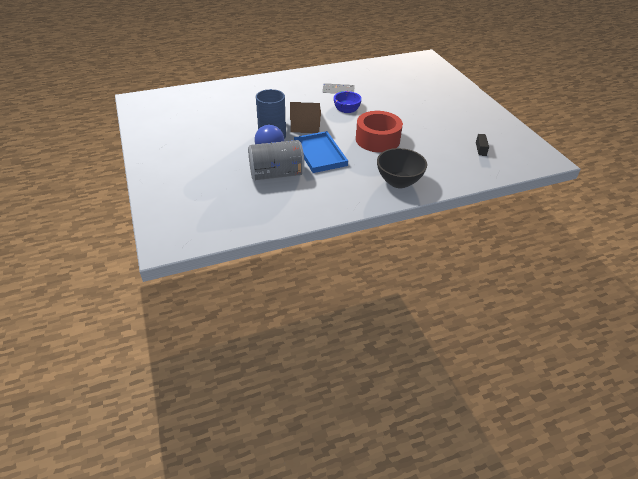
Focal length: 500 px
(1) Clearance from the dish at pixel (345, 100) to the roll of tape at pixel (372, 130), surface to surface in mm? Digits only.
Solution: 77
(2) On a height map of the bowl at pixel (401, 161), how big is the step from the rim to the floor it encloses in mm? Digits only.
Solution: 44
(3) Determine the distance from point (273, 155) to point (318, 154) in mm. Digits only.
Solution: 146
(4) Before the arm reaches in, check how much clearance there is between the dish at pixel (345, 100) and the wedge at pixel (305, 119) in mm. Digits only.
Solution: 40
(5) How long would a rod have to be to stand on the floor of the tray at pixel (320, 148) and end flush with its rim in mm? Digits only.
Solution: 10
